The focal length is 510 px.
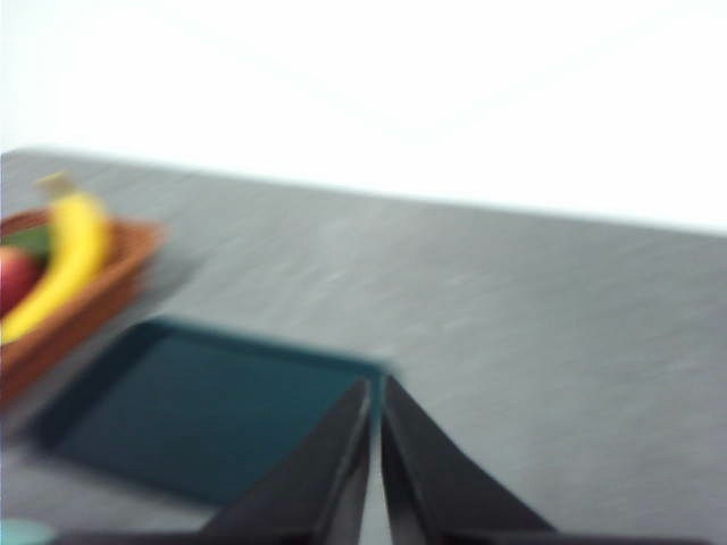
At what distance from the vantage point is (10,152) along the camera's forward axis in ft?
2.948

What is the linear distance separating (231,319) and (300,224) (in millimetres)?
208

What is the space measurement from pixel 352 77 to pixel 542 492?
0.545 meters

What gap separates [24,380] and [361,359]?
28.8 centimetres

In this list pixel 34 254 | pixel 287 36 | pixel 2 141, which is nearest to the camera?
pixel 34 254

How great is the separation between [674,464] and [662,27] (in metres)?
0.457

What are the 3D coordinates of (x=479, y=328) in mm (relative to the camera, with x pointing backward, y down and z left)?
(-516, 58, -108)

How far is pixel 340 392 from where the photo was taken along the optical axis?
442 millimetres

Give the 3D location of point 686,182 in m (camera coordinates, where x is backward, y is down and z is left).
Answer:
(-0.640, -0.111, -0.391)

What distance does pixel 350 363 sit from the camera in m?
0.469

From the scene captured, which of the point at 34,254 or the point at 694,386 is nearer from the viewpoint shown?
the point at 694,386

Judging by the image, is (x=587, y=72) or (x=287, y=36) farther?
(x=287, y=36)

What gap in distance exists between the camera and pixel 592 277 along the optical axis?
592mm

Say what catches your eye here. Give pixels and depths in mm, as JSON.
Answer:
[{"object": "dark tray", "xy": [206, 421], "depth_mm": 416}]

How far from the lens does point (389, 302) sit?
1.812 feet

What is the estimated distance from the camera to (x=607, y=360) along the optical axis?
0.478 meters

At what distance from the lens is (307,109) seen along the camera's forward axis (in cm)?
72.8

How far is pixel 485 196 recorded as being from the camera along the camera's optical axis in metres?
0.722
